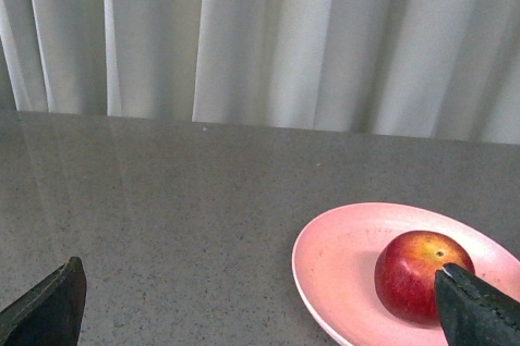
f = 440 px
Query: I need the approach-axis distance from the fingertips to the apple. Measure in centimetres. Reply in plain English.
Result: Roughly 20.3 centimeters ahead of the tips.
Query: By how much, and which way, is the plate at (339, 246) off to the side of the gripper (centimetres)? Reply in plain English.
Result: Maybe 12.4 centimeters right.
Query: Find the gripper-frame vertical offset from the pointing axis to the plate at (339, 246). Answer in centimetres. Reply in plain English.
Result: Shift 22.1 centimeters down.
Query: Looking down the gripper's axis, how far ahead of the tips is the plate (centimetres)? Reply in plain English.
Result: Approx. 29.2 centimeters.
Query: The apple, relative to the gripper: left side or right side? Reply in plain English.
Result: That's right.
